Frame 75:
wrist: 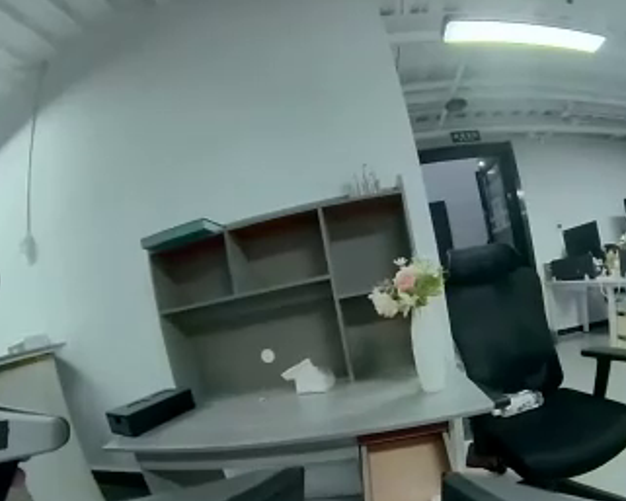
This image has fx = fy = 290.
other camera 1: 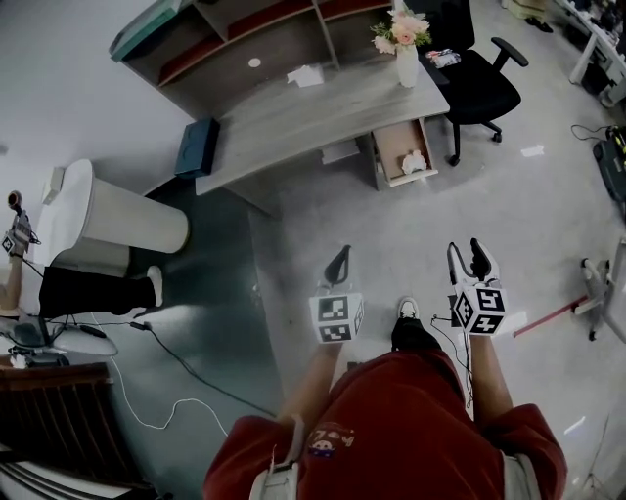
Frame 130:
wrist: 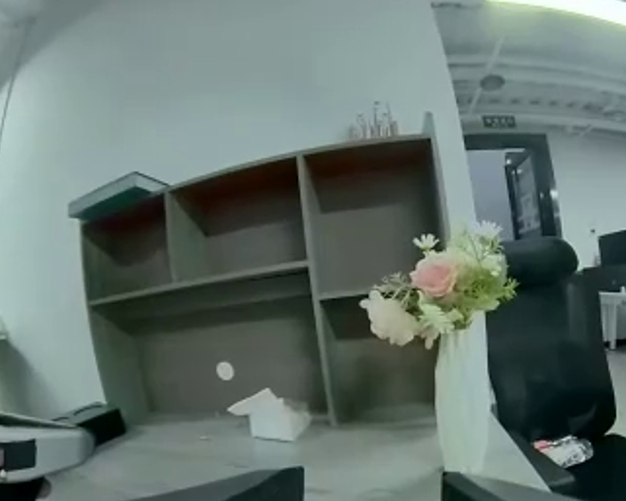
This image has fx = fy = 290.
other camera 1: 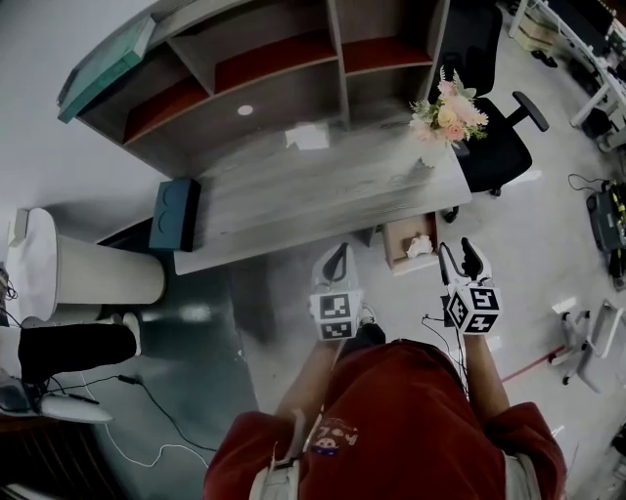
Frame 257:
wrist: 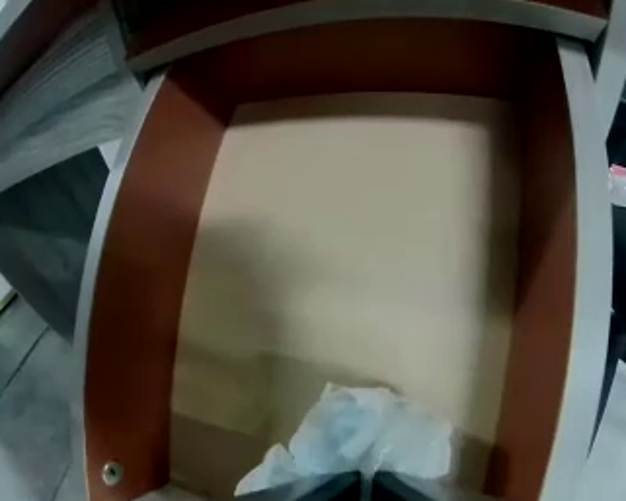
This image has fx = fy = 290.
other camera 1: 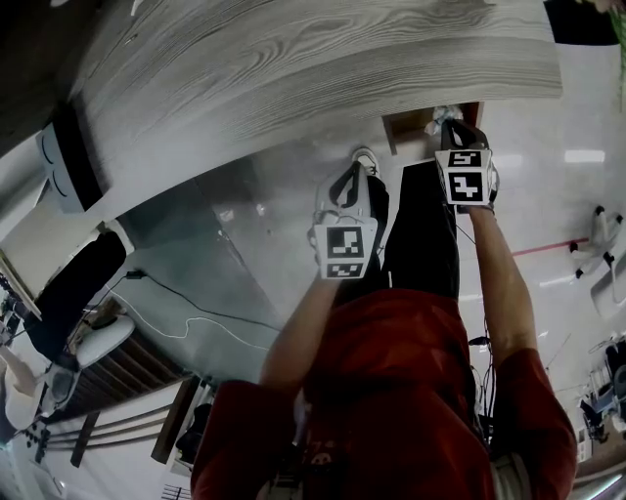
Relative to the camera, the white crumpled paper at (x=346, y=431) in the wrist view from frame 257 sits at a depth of 96 mm.
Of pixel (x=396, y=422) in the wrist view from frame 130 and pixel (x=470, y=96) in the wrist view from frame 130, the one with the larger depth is pixel (x=470, y=96) in the wrist view from frame 130.
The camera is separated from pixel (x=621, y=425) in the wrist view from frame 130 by 932 mm.
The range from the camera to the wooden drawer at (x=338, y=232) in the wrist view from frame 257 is 148 mm.
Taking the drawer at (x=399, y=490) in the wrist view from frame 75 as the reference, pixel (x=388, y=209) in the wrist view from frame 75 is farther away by 512 mm.
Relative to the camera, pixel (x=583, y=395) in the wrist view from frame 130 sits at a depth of 584 mm.
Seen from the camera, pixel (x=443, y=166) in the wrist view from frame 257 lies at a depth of 140 mm.
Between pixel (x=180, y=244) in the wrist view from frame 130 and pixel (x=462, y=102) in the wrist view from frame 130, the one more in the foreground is pixel (x=180, y=244) in the wrist view from frame 130.
